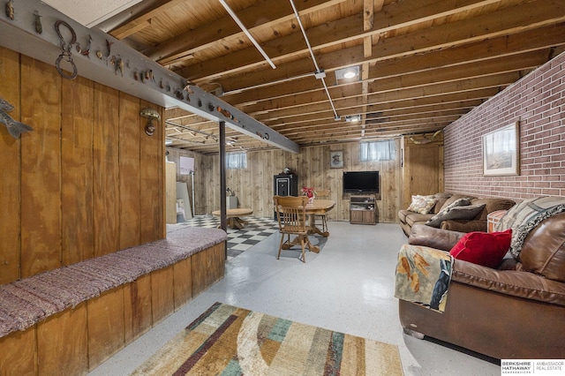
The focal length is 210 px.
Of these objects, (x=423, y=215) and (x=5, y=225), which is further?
(x=423, y=215)

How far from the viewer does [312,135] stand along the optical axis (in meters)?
5.37

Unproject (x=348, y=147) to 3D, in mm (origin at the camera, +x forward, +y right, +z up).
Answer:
(6074, 1910, 1167)

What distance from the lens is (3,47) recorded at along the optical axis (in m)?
1.28

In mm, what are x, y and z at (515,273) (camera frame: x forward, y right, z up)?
(1252, 1393, -510)

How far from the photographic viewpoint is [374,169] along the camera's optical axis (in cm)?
585

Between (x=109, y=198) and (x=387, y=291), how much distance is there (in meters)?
2.80

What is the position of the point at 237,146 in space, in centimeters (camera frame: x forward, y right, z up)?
(649, -141, 130)

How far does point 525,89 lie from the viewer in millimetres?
2363

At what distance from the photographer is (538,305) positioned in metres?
1.15

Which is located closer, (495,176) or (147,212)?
(147,212)

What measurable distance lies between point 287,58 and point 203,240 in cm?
217

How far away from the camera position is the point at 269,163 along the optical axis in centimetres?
700

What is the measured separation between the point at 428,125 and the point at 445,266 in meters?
4.20

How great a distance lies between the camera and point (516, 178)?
256cm

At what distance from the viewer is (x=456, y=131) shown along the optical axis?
13.6 ft

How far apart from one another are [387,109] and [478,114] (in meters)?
1.43

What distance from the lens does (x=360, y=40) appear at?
1983 mm

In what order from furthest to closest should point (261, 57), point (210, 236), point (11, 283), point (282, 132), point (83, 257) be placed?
1. point (282, 132)
2. point (210, 236)
3. point (261, 57)
4. point (83, 257)
5. point (11, 283)

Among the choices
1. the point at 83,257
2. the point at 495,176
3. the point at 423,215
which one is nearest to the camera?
the point at 83,257

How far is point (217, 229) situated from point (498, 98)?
416 cm

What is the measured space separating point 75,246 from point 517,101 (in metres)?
4.71
